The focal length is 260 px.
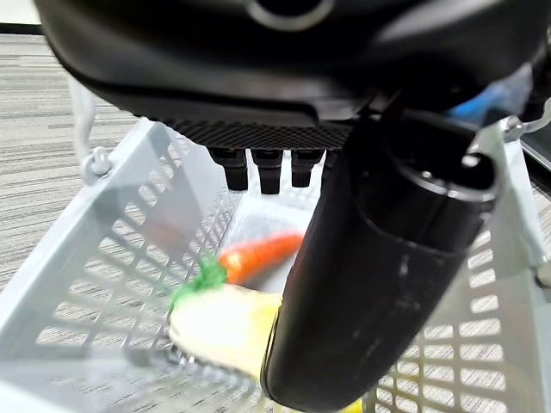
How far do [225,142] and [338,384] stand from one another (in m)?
0.075

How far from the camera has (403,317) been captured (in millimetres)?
58

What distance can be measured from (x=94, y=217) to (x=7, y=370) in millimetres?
79

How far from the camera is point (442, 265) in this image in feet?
0.167

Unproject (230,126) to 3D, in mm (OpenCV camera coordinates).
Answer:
(-15, -23, 66)

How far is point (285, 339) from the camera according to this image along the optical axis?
0.239 feet

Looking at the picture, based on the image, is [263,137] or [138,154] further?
[138,154]

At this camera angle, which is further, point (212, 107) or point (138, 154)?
point (138, 154)

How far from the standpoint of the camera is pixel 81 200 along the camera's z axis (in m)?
0.147

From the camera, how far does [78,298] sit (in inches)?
5.86

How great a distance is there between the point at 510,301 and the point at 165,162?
245mm

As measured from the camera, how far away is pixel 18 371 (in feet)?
0.373

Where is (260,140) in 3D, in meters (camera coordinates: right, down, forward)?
(-0.008, -0.022, 0.073)

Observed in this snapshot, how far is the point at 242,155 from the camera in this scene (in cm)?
13.9

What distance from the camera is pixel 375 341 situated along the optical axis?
0.204 ft

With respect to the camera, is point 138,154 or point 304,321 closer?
point 304,321
